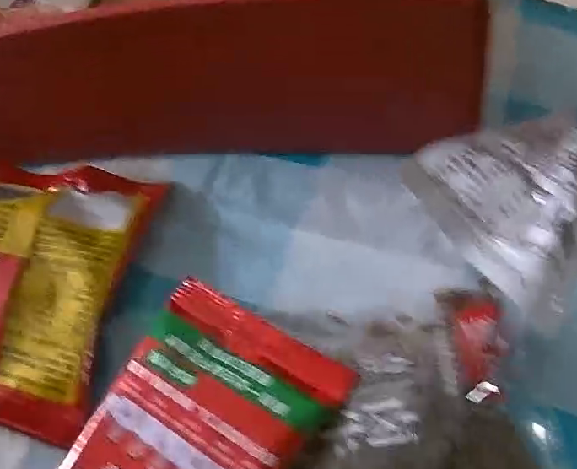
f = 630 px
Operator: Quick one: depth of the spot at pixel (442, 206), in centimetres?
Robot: Roughly 18.2 cm
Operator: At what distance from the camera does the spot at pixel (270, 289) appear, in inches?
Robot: Roughly 7.7 in
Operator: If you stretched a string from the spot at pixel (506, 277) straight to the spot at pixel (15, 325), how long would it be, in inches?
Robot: Roughly 5.9 in
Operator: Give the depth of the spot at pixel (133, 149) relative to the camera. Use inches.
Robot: Roughly 8.9 in
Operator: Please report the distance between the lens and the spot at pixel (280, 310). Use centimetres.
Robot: Roughly 19.1 cm
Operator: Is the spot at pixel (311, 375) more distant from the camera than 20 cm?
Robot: No
